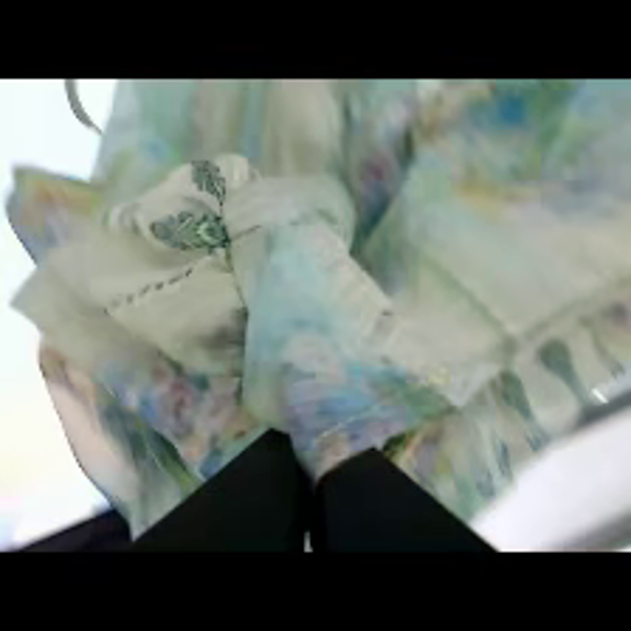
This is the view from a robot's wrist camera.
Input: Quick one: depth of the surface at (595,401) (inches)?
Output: around 15.4in
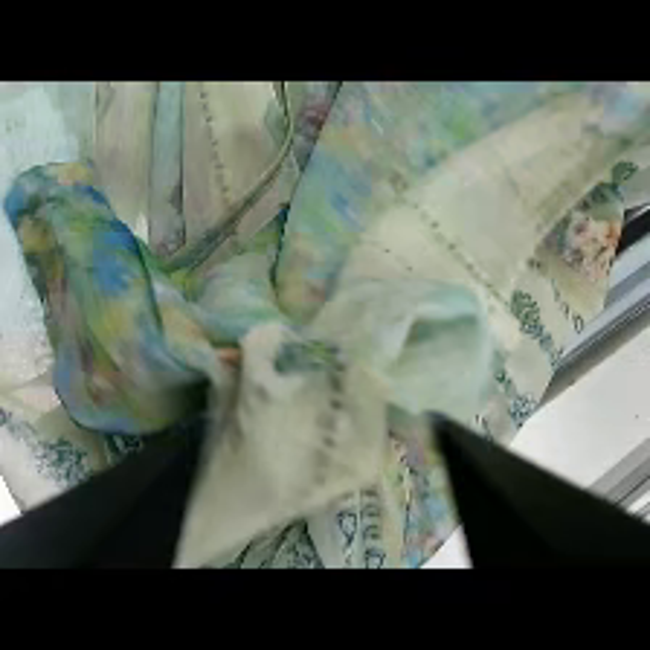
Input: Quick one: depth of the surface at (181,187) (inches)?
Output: around 11.7in
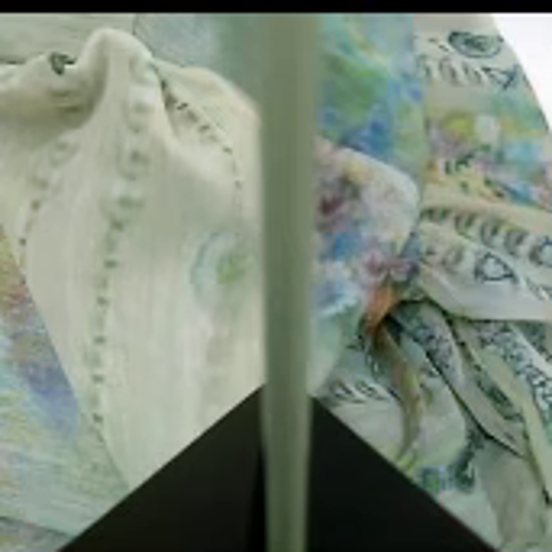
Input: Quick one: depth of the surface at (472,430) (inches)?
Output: around 11.2in
